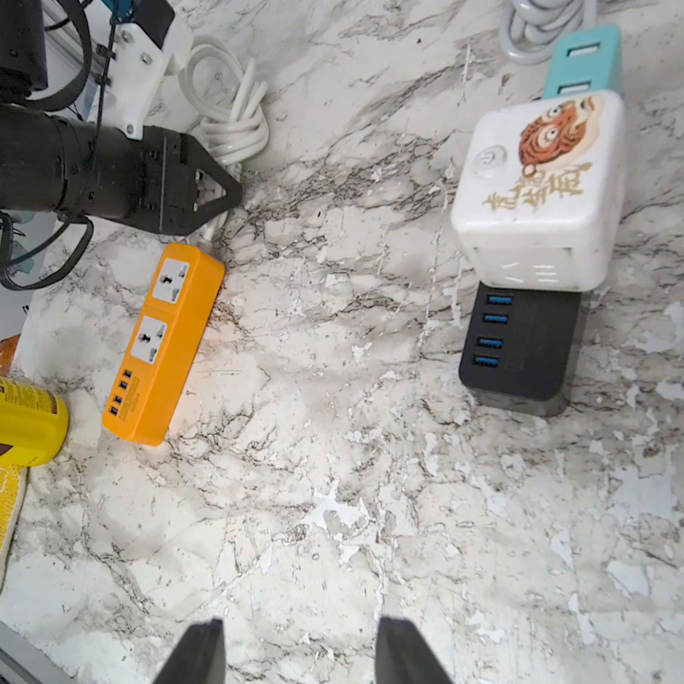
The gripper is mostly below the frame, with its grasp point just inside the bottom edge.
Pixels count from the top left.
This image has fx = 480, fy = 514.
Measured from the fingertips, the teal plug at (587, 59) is 25.0 centimetres away.
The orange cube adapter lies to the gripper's left.
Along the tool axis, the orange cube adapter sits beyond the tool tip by 28.5 centimetres.
